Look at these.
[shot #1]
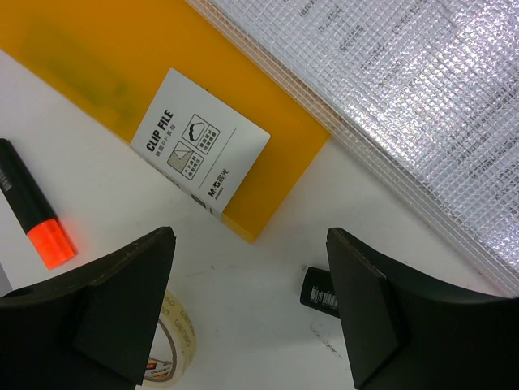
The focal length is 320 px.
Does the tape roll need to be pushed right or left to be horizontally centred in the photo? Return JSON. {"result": "right"}
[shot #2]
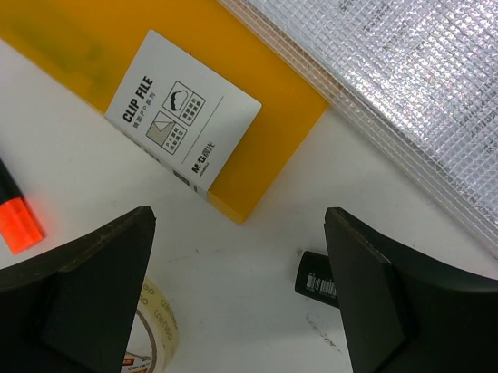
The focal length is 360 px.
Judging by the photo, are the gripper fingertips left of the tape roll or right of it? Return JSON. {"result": "right"}
